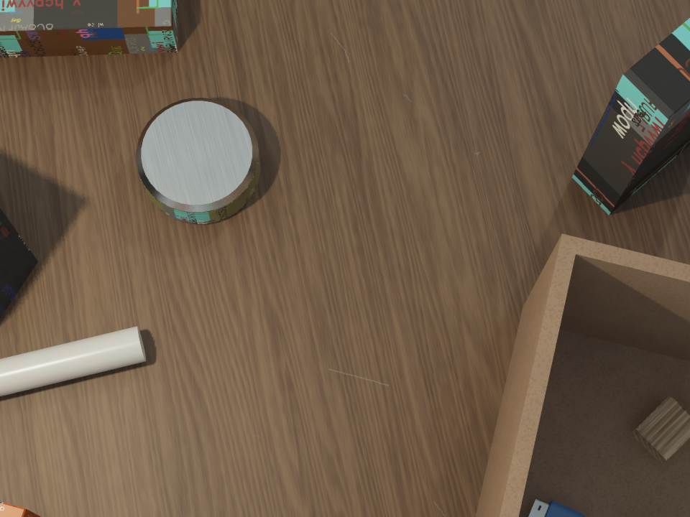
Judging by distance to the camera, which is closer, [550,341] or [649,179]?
[550,341]

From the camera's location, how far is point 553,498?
0.936 meters

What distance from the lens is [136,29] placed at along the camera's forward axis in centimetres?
98.7

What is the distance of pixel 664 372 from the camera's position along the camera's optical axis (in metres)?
0.961

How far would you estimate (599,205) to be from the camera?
0.996 meters

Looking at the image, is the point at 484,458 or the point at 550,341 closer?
the point at 550,341

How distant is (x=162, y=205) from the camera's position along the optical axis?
0.966 meters

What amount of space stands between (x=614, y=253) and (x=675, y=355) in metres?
0.179

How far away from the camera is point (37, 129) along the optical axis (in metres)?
1.009

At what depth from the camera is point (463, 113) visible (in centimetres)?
101.7

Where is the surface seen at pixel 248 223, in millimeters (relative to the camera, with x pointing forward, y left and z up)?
(991, 68, 25)

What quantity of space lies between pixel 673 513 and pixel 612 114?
0.890ft

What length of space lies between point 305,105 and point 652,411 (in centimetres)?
32.7

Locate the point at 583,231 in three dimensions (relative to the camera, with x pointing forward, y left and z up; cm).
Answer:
(99.2, -16.9, 1.9)

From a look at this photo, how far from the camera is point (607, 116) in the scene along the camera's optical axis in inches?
34.90

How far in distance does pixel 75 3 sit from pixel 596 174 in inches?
15.10

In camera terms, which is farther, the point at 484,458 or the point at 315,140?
the point at 315,140
